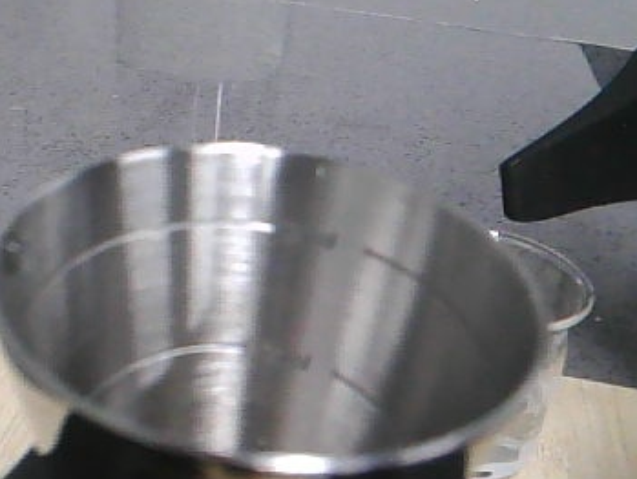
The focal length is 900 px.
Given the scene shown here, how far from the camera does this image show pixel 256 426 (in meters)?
0.110

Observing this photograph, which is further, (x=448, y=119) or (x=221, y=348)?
(x=448, y=119)

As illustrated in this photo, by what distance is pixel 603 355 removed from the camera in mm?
376

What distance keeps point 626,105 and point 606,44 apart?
493mm

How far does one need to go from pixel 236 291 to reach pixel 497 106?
0.519m

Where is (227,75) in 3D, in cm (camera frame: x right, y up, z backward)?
(-6.0, 10.8, -58.6)

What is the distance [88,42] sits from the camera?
607 mm

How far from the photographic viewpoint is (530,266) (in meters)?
0.274

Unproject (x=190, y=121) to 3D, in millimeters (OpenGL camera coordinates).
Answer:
(-74, 68, -516)

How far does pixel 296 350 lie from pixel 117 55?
51.8 centimetres

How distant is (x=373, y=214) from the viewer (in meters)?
0.101

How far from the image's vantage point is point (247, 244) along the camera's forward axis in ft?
0.342

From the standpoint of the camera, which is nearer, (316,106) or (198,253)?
(198,253)

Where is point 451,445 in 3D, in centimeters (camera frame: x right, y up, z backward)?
(0.9, -1.4, -6.6)

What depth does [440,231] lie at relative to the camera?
0.313ft

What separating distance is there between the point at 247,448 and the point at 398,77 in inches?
21.06

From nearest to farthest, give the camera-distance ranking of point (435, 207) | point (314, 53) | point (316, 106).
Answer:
1. point (435, 207)
2. point (316, 106)
3. point (314, 53)

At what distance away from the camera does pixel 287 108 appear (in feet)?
1.808

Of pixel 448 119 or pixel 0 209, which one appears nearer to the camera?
pixel 0 209

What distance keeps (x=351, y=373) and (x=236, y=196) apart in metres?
0.024

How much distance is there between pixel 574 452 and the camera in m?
0.297

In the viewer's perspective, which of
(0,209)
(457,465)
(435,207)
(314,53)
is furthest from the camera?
(314,53)
